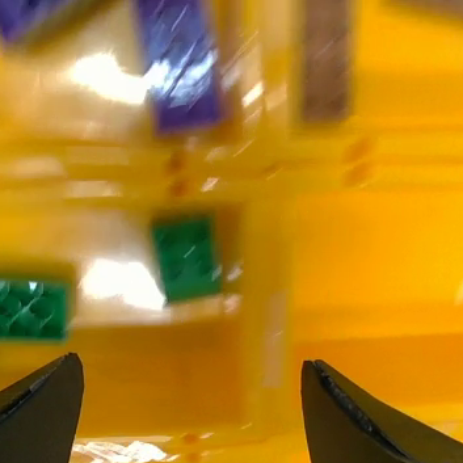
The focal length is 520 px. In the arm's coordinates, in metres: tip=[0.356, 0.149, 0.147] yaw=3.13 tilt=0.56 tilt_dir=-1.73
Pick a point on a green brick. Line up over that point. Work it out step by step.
Green brick: at (184, 241)
Going straight down, the gripper lands at: (179, 268)
Gap right in the image ~ 0.003 m
Gap up in the image ~ 0.013 m
Image right, in the arm's axes = (cos(yaw), sin(yaw)) = (cos(3.13), sin(3.13)) = (-1.000, 0.012)
Image up, in the arm's axes = (-sin(yaw), cos(yaw)) = (-0.012, -1.000)
Move = gap right * image right + gap up * image up = 0.003 * (-1.000, 0.012) + 0.013 * (-0.012, -1.000) = (-0.003, -0.013) m
Target = tip + move = (0.356, 0.149) + (-0.003, -0.013) = (0.353, 0.136) m
Distance to move = sqrt((-0.003)**2 + (-0.013)**2) = 0.013 m
Lined up already (within 0.02 m)? 0.013 < 0.02, so yes
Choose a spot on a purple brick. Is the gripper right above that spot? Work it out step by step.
Purple brick: at (181, 51)
Going straight down, the gripper lands at: (179, 268)
Gap right in the image ~ 0.002 m
Gap up in the image ~ 0.100 m
Image right, in the arm's axes = (cos(yaw), sin(yaw)) = (cos(3.13), sin(3.13)) = (-1.000, 0.012)
Image up, in the arm's axes = (-sin(yaw), cos(yaw)) = (-0.012, -1.000)
Move = gap right * image right + gap up * image up = 0.002 * (-1.000, 0.012) + 0.100 * (-0.012, -1.000) = (-0.003, -0.100) m
Target = tip + move = (0.356, 0.149) + (-0.003, -0.100) = (0.353, 0.049) m
Distance to move = sqrt((-0.003)**2 + (-0.100)**2) = 0.100 m
Lined up (within 0.02 m)? 0.100 >= 0.02, so no
